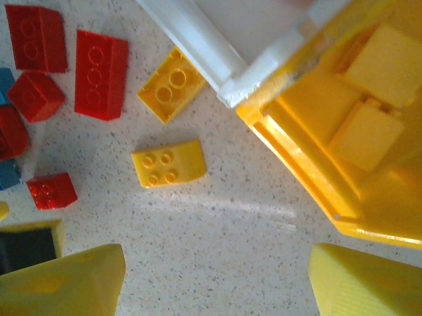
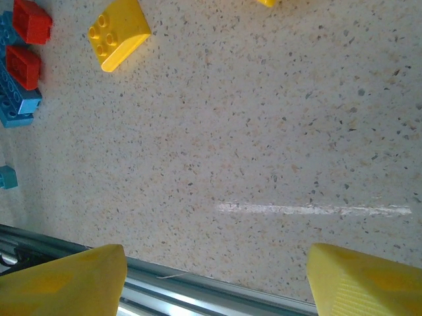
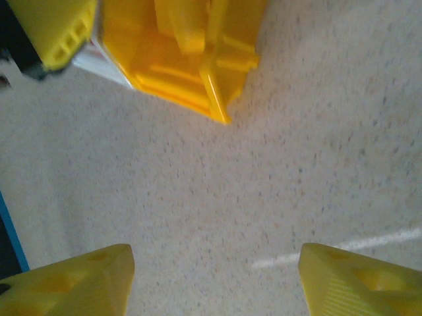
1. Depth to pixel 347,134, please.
0.200 meters
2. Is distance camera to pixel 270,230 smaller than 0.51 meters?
yes
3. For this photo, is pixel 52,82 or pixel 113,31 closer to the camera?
pixel 113,31
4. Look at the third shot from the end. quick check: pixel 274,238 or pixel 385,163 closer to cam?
pixel 385,163
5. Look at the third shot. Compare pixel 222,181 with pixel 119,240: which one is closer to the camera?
pixel 222,181
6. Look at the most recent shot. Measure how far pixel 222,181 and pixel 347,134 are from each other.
0.128 meters
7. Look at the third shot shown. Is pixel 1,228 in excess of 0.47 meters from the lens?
yes
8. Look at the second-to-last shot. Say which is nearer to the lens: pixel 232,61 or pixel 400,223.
pixel 400,223
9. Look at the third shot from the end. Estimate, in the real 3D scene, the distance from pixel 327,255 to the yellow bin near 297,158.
0.095 meters
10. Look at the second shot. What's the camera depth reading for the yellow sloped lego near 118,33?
0.205 meters
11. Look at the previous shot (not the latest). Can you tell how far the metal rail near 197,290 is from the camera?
0.272 meters
